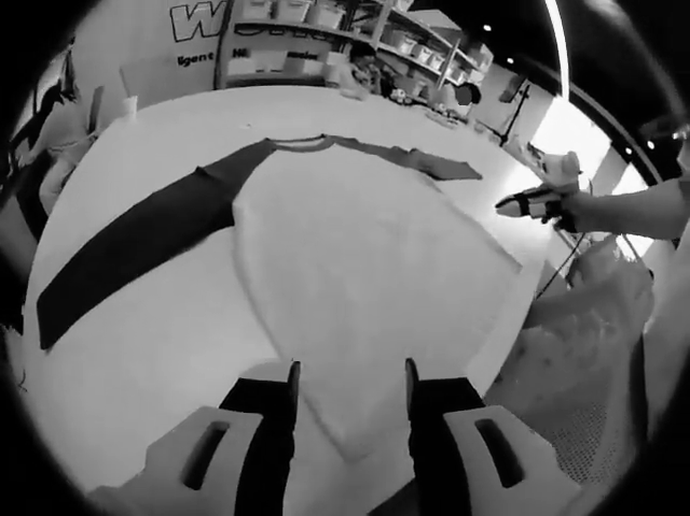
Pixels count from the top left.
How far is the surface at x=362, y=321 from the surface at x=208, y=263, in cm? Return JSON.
{"value_cm": 14.8}
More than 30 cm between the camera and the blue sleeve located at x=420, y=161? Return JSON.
{"value": true}
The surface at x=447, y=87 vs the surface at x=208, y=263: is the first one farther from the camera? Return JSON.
{"value": true}
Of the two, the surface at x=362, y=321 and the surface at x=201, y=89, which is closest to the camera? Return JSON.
{"value": "surface at x=362, y=321"}
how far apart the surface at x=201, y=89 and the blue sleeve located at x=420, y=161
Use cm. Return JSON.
{"value_cm": 249.2}
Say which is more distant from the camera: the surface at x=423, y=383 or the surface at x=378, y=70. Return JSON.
{"value": "surface at x=378, y=70"}
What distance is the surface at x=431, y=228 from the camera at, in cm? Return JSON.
{"value_cm": 29.9}
